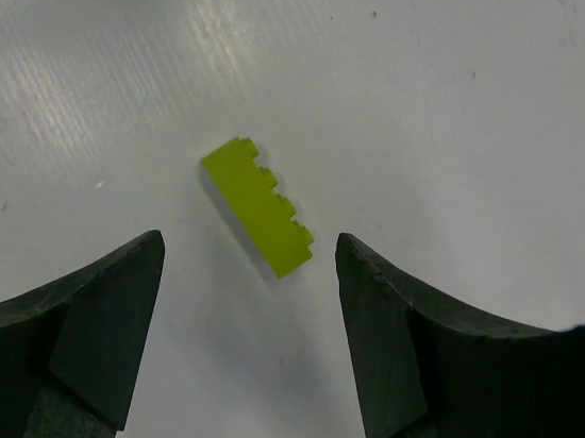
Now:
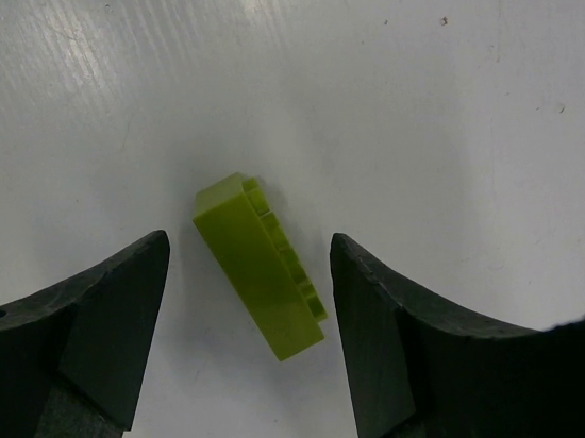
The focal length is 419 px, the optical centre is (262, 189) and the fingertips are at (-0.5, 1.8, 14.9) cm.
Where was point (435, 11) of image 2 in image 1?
[366, 8]
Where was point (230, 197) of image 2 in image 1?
[232, 154]
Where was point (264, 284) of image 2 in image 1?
[261, 213]
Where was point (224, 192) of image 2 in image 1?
[227, 151]
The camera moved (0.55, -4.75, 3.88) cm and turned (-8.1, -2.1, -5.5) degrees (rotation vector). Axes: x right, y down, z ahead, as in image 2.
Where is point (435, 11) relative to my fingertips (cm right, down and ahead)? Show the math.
Same point in image 1: (366, 8)
Lens distortion: small
With the camera's turn undone = (366, 8) rotated by (8.1, 2.1, 5.5) degrees = (412, -57)
Shift in y = -57 - 11 = -68 px
Pixels from centre = -57 - 189 = -246 px
Depth = (focal length * move down - pixels from centre * move ahead) / shift = (419 * (-4.75) - (-246) * 3.88) / (-68) = (-1990.25 - (-954.48)) / (-68) = -1035.77 / (-68) = 15.2 cm
Right of the camera = (x - centre x) * depth / focal length = (435 - 262) * 15.2 / 419 = 6.3 cm
Down from the camera = (y - centre y) * depth / focal length = (11 - 189) * 15.2 / 419 = -6.5 cm
Offset = (right, down, depth) - fingertips = (6.3, -6.5, 15.2) - (-0.5, 1.8, 14.9) = (6.8, -8.3, 0.3) cm
Between the fingers? no
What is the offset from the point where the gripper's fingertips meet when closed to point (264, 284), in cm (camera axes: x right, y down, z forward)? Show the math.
Same point in image 1: (261, 213)
Lens distortion: small
With the camera's turn undone = (261, 213) rotated by (8.1, 2.1, 5.5) degrees = (277, 154)
Shift in y = 154 - 284 = -130 px
Pixels from centre = 154 - 189 = -35 px
Depth = (focal length * move down - pixels from centre * move ahead) / shift = (419 * (-4.75) - (-35) * 3.88) / (-130) = (-1990.25 - (-135.8)) / (-130) = -1854.45 / (-130) = 14.3 cm
Right of the camera = (x - centre x) * depth / focal length = (264 - 262) * 14.3 / 419 = 0.1 cm
Down from the camera = (y - centre y) * depth / focal length = (284 - 189) * 14.3 / 419 = 3.2 cm
Offset = (right, down, depth) - fingertips = (0.1, 3.2, 14.3) - (-0.5, 1.8, 14.9) = (0.6, 1.4, -0.6) cm
Between the fingers? yes
